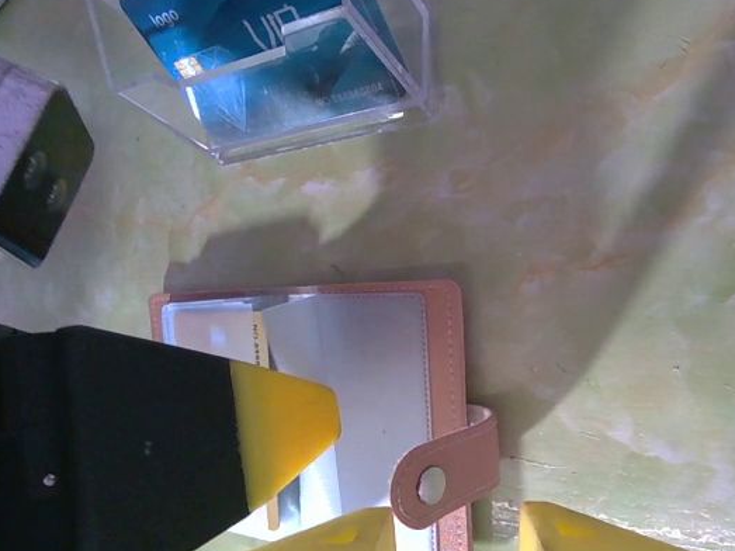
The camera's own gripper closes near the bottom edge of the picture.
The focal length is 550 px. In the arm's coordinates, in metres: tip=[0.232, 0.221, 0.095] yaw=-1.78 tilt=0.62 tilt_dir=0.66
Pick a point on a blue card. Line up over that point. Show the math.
Blue card: at (260, 42)
Spot straight below the gripper: (587, 422)
Gap right in the image: about -0.093 m
Gap up in the image: about 0.122 m
Image right, in the arm's axes = (cos(yaw), sin(yaw)) = (cos(-1.78), sin(-1.78)) = (-0.208, -0.978)
Image up, in the arm's axes = (-sin(yaw), cos(yaw)) = (0.978, -0.208)
Move = gap right * image right + gap up * image up = -0.093 * (-0.208, -0.978) + 0.122 * (0.978, -0.208) = (0.139, 0.066) m
Target = tip + move = (0.232, 0.221) + (0.139, 0.066) = (0.371, 0.287) m
Length of the move = sqrt(0.139^2 + 0.066^2) = 0.154 m
Lined up to begin with (within 0.02 m)? 0.154 >= 0.02, so no
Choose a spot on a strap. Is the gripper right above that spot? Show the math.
Strap: at (443, 478)
Spot straight below the gripper: (587, 422)
Gap right in the image: about -0.027 m
Gap up in the image: about -0.009 m
Image right, in the arm's axes = (cos(yaw), sin(yaw)) = (cos(-1.78), sin(-1.78)) = (-0.208, -0.978)
Image up, in the arm's axes = (-sin(yaw), cos(yaw)) = (0.978, -0.208)
Move = gap right * image right + gap up * image up = -0.027 * (-0.208, -0.978) + (-0.009) * (0.978, -0.208) = (-0.003, 0.028) m
Target = tip + move = (0.232, 0.221) + (-0.003, 0.028) = (0.229, 0.249) m
Length of the move = sqrt((-0.003)^2 + 0.028^2) = 0.028 m
Lined up (within 0.02 m)? 0.028 >= 0.02, so no
